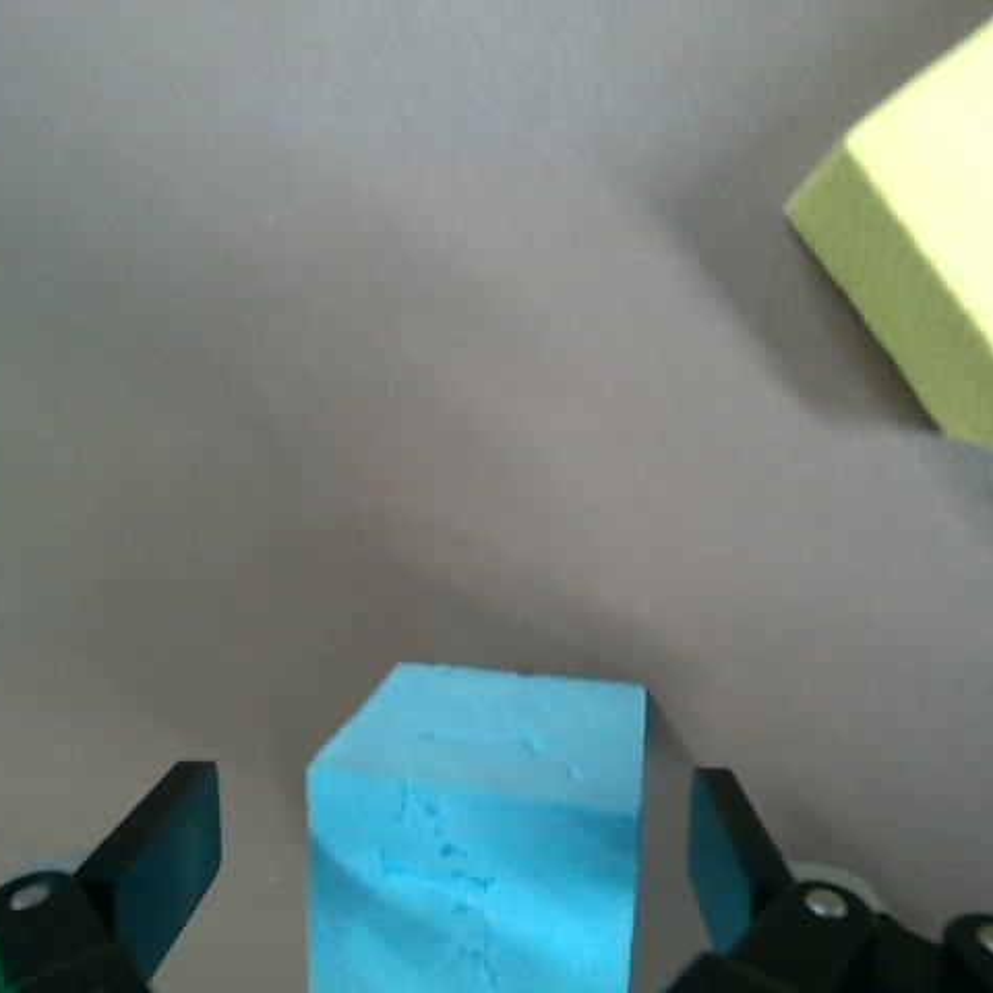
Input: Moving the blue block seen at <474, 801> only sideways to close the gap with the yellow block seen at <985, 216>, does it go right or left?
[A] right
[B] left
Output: [A] right
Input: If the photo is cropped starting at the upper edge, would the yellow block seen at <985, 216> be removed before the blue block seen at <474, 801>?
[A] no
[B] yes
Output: [B] yes
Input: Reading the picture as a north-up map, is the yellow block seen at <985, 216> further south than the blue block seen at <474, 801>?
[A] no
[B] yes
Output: [A] no
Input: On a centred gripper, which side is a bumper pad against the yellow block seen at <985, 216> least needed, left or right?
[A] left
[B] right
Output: [A] left
